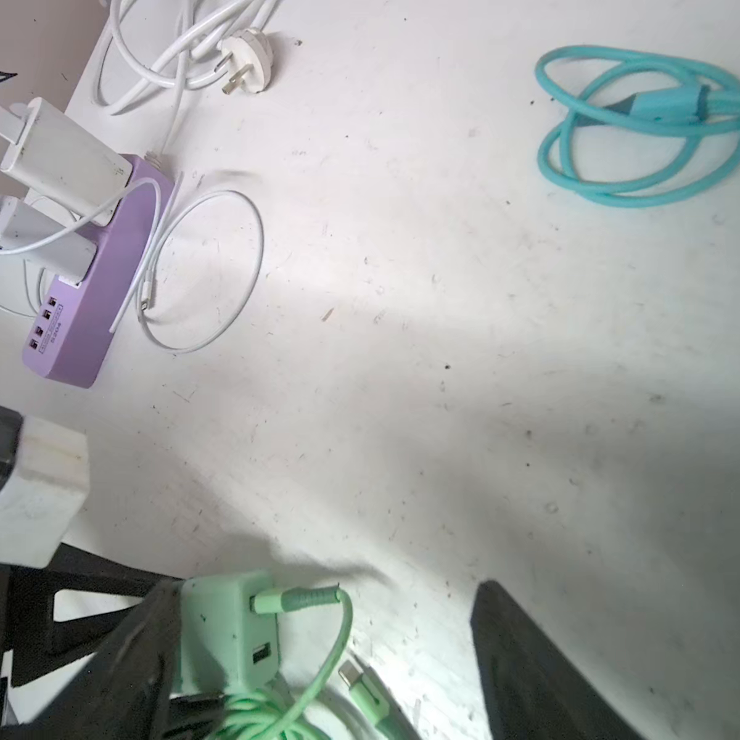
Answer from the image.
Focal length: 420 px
Were the plug swapped with the purple power strip, would the plug move toward the left side of the frame?

Yes

Should a person facing the camera turn left to look at the purple power strip?

No

In standard image coordinates, where y grows downward, which of the plug or the purple power strip has the smaller y value?

The purple power strip

If the photo is rotated 90 degrees clockwise, which ends up farther left: the purple power strip or the plug?

The plug

If a cord tied at the lens exactly reached the plug, would it be too short for the purple power strip?

Yes

If the purple power strip were perfectly sharp in this shot, would any blur on the plug come from it being in front of the focus or behind the focus?

In front of the focus

